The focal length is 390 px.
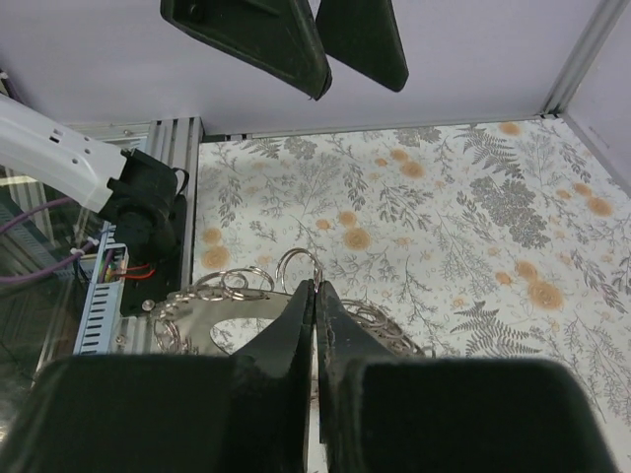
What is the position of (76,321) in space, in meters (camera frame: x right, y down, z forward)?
(-0.302, 0.101, 0.476)

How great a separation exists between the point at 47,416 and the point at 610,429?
0.547 meters

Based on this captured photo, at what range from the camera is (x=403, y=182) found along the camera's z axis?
63.4cm

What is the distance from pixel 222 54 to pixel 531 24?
53.7 centimetres

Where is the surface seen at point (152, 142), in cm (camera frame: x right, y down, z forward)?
(-29.4, -17.4, 67.7)

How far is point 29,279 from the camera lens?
507 mm

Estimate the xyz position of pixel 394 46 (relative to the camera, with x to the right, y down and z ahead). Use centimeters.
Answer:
(4.2, -10.7, 21.1)

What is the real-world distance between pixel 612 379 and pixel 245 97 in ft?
2.270

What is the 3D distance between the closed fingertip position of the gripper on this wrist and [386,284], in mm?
382

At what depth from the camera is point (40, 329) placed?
0.468 meters

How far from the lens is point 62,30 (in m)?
0.570

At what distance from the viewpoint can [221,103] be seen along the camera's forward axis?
0.708m

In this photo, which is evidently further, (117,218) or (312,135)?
(312,135)

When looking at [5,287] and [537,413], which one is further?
[5,287]

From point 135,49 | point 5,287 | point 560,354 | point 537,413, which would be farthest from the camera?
point 135,49

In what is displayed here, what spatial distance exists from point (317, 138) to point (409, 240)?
26.4 centimetres

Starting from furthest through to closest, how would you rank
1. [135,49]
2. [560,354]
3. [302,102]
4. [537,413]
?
1. [302,102]
2. [135,49]
3. [560,354]
4. [537,413]

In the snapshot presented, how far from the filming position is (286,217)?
584 millimetres

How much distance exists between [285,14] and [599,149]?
76.6 cm

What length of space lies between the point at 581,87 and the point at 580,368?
573 millimetres

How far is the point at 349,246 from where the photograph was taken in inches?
21.78

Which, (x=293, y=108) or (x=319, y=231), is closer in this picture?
(x=319, y=231)

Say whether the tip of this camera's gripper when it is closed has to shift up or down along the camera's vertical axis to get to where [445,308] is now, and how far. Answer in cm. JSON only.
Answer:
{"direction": "down", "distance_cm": 6.9}

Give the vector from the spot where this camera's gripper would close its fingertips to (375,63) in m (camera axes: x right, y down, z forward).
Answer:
(0.033, -0.120, 0.070)

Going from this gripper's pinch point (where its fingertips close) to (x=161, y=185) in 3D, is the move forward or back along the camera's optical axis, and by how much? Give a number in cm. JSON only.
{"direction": "forward", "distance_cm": 29.1}

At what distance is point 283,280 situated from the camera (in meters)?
0.509

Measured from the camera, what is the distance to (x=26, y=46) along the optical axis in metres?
0.582
